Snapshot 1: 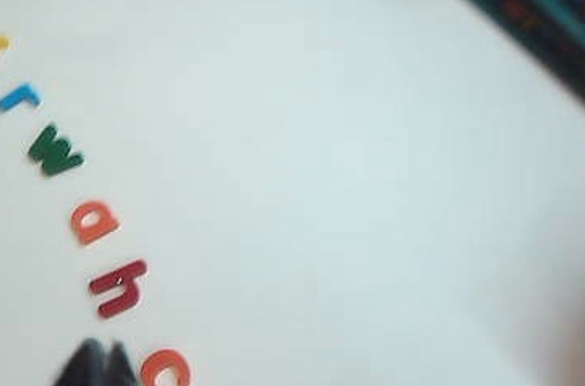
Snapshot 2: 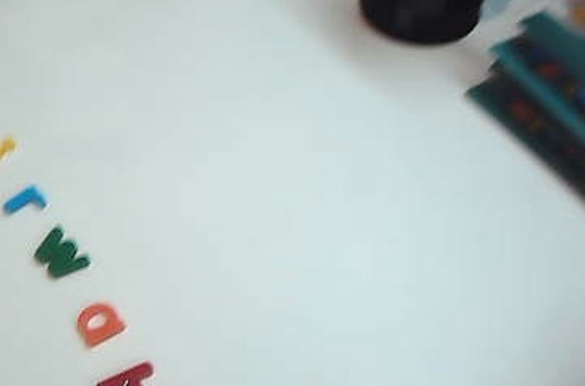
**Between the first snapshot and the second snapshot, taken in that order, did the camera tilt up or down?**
up

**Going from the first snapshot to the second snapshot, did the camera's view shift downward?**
no

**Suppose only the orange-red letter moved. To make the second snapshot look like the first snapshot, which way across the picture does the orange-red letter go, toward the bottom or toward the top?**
toward the top

